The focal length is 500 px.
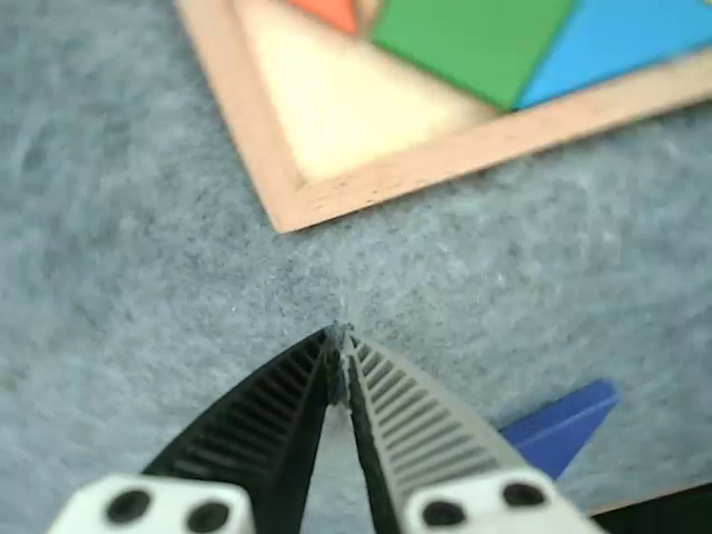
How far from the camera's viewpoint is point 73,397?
7.15 inches

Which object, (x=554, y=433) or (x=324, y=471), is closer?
(x=554, y=433)

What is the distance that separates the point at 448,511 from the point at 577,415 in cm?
10.7

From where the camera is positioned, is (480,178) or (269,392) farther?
(480,178)

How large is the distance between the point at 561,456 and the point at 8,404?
0.650 ft

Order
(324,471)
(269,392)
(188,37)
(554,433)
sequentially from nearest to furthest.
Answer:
(269,392) < (188,37) < (554,433) < (324,471)

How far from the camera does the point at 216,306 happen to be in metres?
0.16

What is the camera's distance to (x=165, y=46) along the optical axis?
4.94 inches

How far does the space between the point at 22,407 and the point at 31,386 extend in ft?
0.04

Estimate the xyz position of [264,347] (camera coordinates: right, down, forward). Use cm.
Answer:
(-3.1, 2.7, 16.7)

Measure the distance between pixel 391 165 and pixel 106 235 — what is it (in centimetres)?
8.8

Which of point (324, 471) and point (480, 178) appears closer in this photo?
point (480, 178)

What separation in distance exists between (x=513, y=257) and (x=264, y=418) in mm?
88

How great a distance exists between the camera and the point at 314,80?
0.12 metres

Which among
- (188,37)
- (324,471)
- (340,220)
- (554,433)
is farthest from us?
(324,471)

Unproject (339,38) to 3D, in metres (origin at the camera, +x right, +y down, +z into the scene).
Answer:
(-0.004, -0.055, 0.120)

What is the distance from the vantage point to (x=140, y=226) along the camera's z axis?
0.488 ft

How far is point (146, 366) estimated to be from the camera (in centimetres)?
17.4

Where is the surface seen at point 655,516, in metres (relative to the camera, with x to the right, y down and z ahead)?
(0.119, 0.099, 0.199)

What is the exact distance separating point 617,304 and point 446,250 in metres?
0.06

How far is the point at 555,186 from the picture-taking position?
0.451 feet

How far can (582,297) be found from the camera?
0.502ft

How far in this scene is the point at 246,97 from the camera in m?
0.12
